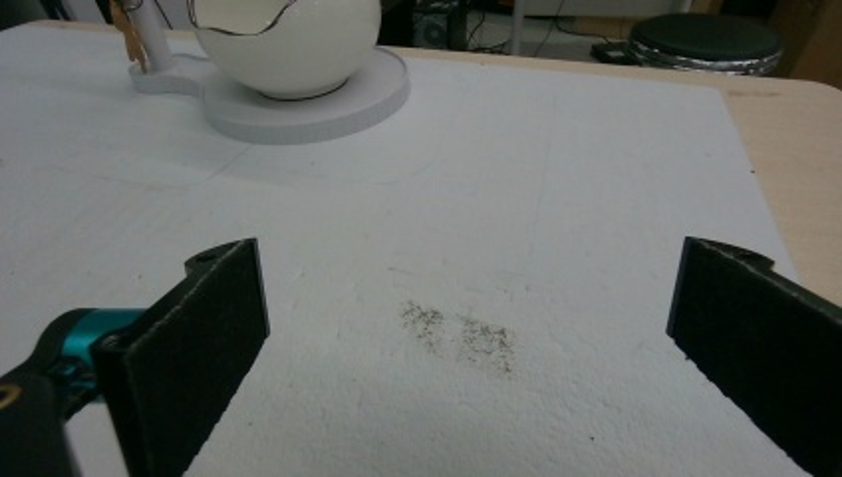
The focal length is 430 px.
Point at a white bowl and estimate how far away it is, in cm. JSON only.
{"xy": [288, 44], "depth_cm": 27.3}
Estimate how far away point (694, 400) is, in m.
0.16
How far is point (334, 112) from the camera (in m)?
0.31
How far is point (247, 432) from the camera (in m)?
0.16
